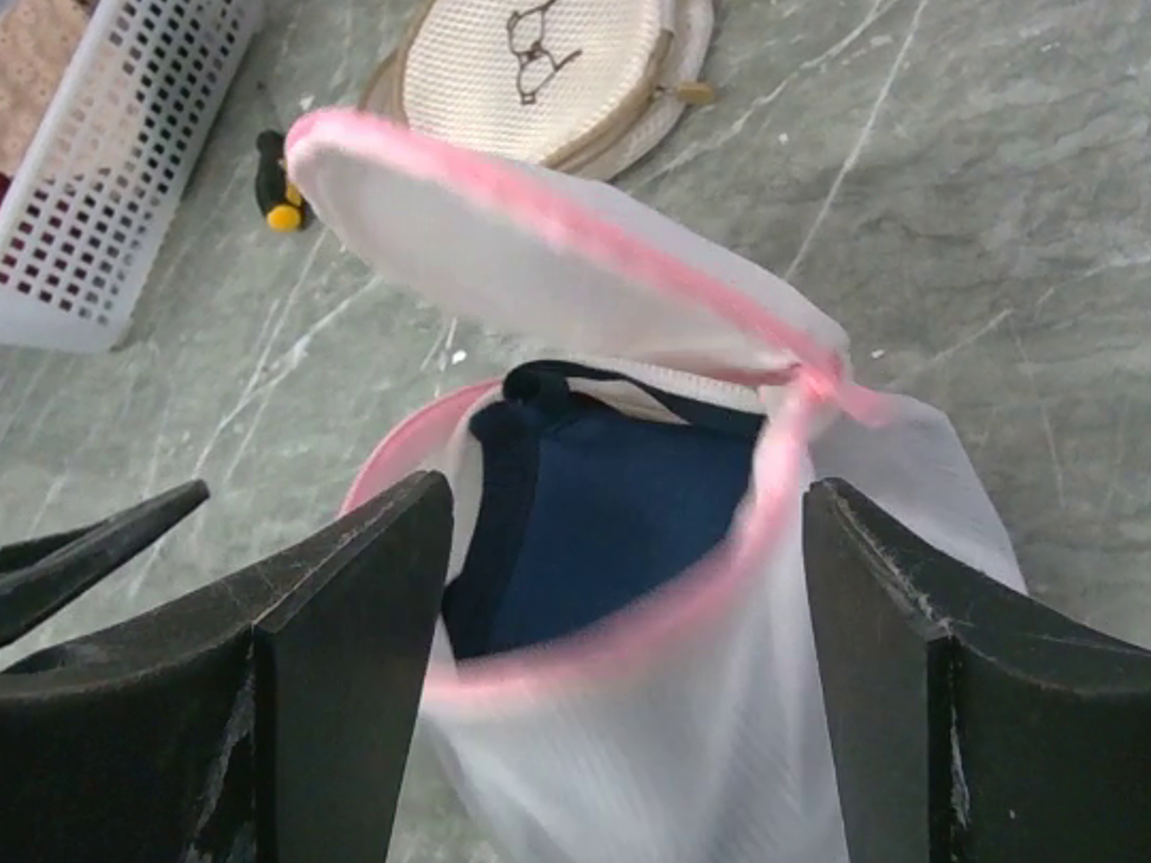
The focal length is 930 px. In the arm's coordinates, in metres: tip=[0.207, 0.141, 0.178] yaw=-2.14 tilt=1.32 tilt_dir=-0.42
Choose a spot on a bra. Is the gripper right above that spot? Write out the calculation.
Bra: at (593, 514)
Going straight down, the gripper lands at: (937, 634)
Offset right in the picture ≈ -0.079 m
Offset up in the picture ≈ 0.033 m
Picture right, in the arm's axes = (cos(yaw), sin(yaw)) = (cos(-2.14), sin(-2.14)) = (-0.539, -0.842)
Picture up, in the arm's axes = (-sin(yaw), cos(yaw)) = (0.842, -0.539)
Move = offset right × picture right + offset up × picture up = -0.079 × (-0.539, -0.842) + 0.033 × (0.842, -0.539) = (0.070, 0.049) m
Target = tip + move = (0.207, 0.141) + (0.070, 0.049) = (0.277, 0.190) m
Length of the move = √(0.070² + 0.049²) = 0.085 m
Lined up (within 0.02 m)? 0.085 ≥ 0.02, so no
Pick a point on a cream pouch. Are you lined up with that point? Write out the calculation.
Cream pouch: at (542, 35)
Going straight down, the gripper lands at: (937, 634)
Offset right in the picture ≈ -0.146 m
Offset up in the picture ≈ 0.287 m
Picture right, in the arm's axes = (cos(yaw), sin(yaw)) = (cos(-2.14), sin(-2.14)) = (-0.539, -0.842)
Picture up, in the arm's axes = (-sin(yaw), cos(yaw)) = (0.842, -0.539)
Move = offset right × picture right + offset up × picture up = -0.146 × (-0.539, -0.842) + 0.287 × (0.842, -0.539) = (0.320, -0.032) m
Target = tip + move = (0.207, 0.141) + (0.320, -0.032) = (0.527, 0.109) m
Length of the move = √(0.320² + (-0.032)²) = 0.322 m
Lined up (within 0.02 m)? 0.322 ≥ 0.02, so no
